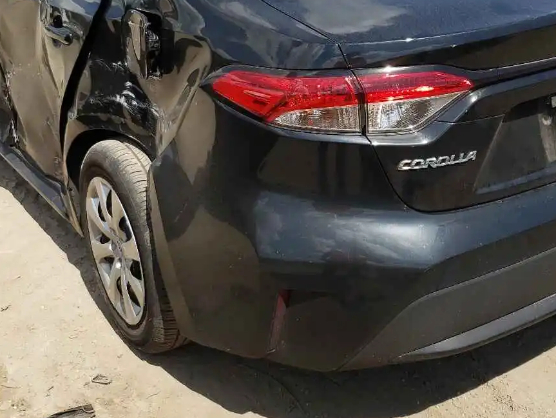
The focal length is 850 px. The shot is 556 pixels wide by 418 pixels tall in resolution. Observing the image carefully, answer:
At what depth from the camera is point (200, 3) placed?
96.6 inches

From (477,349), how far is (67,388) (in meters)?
1.45

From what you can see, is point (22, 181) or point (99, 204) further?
point (22, 181)

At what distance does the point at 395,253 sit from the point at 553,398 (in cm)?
97

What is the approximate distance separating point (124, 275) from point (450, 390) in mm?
1190

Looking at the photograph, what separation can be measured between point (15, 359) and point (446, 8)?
6.75 feet

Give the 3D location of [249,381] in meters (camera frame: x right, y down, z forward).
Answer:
(-0.10, 0.60, 3.01)

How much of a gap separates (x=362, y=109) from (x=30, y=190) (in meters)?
2.98

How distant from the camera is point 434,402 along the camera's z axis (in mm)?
2842

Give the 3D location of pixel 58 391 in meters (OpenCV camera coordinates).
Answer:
(-0.76, 0.63, 3.05)

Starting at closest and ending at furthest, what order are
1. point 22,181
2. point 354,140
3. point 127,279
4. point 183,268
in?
1. point 354,140
2. point 183,268
3. point 127,279
4. point 22,181

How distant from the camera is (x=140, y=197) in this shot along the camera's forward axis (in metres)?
2.75

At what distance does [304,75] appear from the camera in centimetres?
214

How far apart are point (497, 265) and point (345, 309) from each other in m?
0.43

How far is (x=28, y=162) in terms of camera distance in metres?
4.02

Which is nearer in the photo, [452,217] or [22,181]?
[452,217]

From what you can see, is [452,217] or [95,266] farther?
[95,266]

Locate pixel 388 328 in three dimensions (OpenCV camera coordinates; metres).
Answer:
(0.30, 0.32, 2.28)

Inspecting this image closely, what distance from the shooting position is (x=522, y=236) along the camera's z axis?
232 cm

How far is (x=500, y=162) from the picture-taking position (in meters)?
2.28

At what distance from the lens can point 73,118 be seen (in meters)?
3.18

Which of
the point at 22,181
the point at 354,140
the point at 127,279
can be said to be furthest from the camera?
the point at 22,181

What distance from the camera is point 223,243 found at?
238cm
